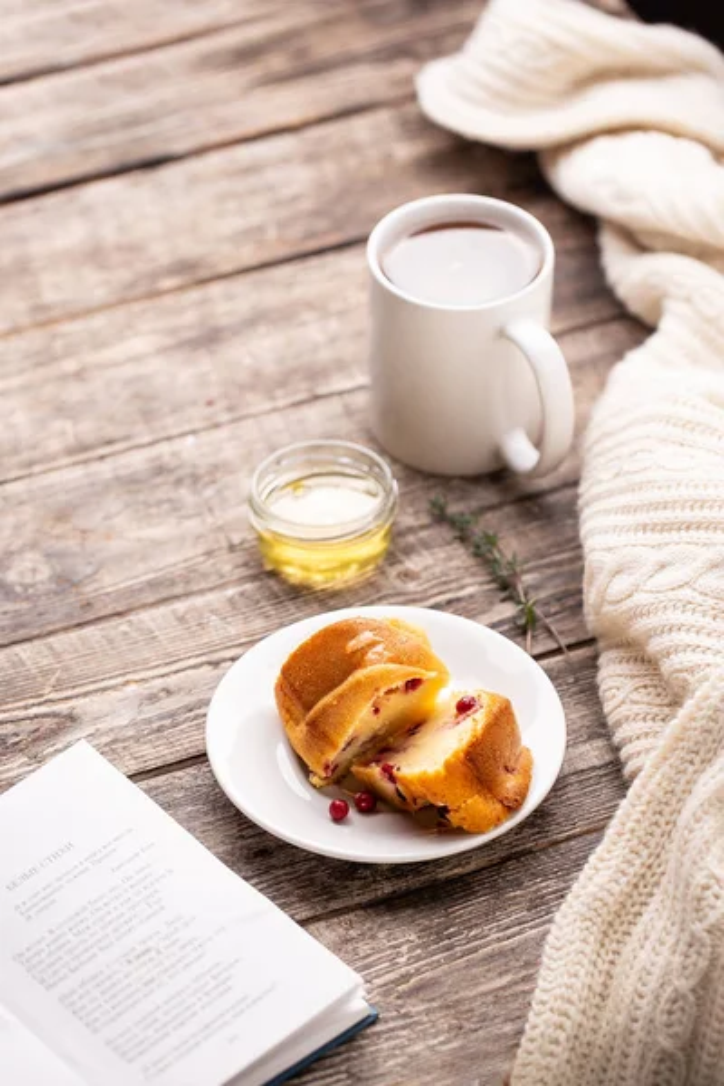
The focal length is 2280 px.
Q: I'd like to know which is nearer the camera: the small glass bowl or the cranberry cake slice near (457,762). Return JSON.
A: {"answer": "cranberry cake slice"}
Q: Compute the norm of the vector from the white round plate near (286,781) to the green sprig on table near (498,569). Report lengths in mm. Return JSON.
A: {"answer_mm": 177}
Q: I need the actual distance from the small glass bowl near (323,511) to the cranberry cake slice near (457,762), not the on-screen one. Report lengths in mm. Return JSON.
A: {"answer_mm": 212}
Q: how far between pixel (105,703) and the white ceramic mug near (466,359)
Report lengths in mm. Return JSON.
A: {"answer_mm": 247}
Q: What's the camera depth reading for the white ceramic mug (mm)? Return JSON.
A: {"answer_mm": 1130}
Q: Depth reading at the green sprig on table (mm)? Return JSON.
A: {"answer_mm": 1121}
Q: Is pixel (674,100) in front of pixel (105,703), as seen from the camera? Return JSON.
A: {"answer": false}
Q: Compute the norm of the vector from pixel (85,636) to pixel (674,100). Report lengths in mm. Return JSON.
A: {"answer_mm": 488}
